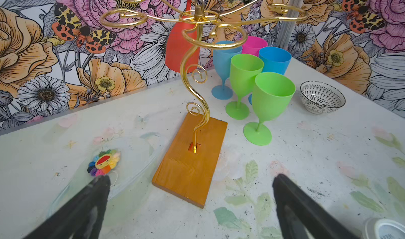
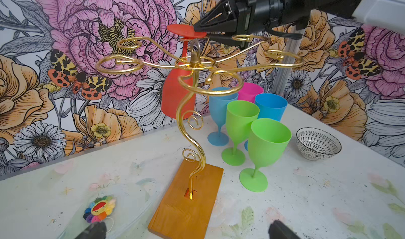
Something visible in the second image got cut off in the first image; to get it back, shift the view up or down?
Up.
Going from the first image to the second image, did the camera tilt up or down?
Up.
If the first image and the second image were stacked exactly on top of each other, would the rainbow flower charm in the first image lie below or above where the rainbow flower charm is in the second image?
Above.
